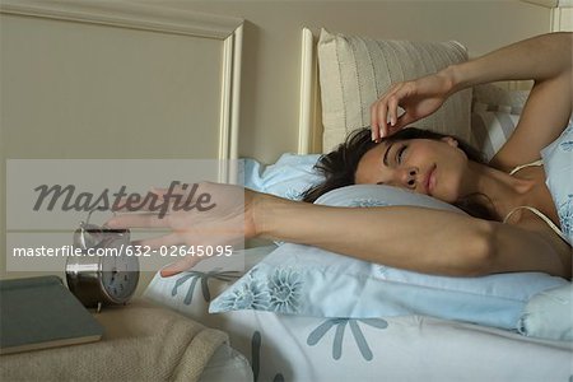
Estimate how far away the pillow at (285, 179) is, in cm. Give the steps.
Endpoints: (239, 174), (322, 177)
Physical span ≈ 18.7 cm
Span in the image = √((322 − 239)² + (177 − 174)²) = 83 px
Focal length ≈ 720 px
Depth = focal length × physical span / span in the image = 720 × 18.7 / 83 = 162.2 cm
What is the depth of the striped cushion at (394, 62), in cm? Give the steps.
Endpoints: (320, 90), (471, 90)
Physical span ≈ 36.3 cm
Span in the image = 471 − 320 = 151 px
Depth = focal length × physical span / span in the image = 720 × 36.3 / 151 = 173.1 cm
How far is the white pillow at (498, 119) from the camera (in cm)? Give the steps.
Endpoints: (490, 83), (490, 158)
Physical span ≈ 20.3 cm
Span in the image = 158 − 83 = 75 px
Depth = focal length × physical span / span in the image = 720 × 20.3 / 75 = 194.9 cm
